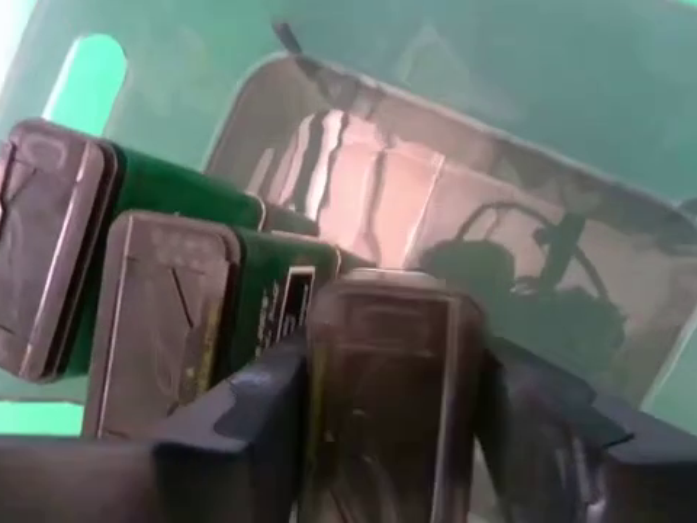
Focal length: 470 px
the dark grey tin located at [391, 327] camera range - 84 mm
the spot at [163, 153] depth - 194 mm
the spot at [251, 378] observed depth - 76 mm
